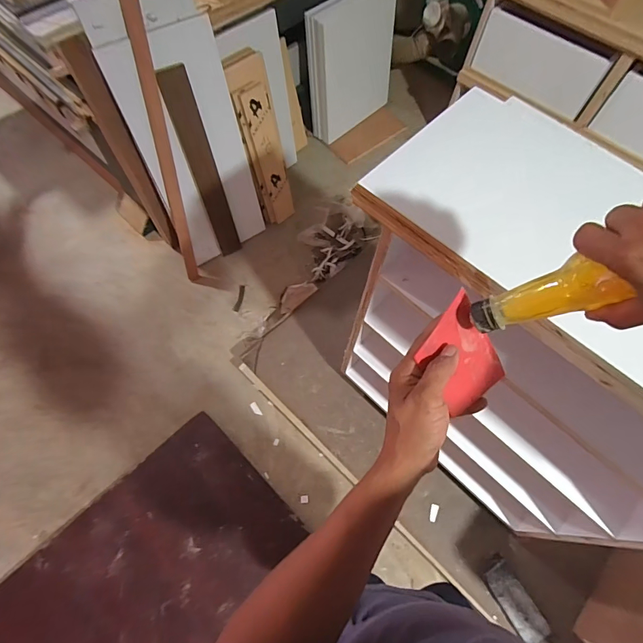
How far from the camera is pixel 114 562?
1184 millimetres

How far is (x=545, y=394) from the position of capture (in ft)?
2.201

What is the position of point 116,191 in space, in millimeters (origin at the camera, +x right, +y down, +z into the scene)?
(-926, -588, 1796)

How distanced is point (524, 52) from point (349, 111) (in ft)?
2.572

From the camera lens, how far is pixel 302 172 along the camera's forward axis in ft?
6.426

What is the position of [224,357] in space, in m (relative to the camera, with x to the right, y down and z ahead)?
(-0.367, 0.136, 1.509)

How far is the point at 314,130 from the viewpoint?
2.051 metres

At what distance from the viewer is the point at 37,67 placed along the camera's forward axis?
51.26 inches

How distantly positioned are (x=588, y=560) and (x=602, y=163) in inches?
43.37

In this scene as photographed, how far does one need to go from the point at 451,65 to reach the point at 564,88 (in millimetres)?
820

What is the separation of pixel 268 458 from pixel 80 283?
1.022 meters

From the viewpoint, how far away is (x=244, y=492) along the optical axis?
1304 millimetres

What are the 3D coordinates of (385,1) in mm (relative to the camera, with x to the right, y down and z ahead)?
(290, -1436, 1782)

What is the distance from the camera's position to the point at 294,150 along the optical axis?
1.980 meters

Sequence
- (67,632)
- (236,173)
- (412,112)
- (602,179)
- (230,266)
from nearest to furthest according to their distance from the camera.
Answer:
(602,179)
(67,632)
(236,173)
(230,266)
(412,112)

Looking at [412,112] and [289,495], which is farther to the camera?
[412,112]

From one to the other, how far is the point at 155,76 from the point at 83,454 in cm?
120.8

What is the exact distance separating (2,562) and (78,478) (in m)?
0.278

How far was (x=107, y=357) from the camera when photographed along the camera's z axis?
1.476 metres

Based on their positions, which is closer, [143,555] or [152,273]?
[143,555]

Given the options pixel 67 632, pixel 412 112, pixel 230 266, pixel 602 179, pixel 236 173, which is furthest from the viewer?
pixel 412 112

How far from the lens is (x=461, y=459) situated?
46.74 inches

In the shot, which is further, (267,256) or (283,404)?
(267,256)
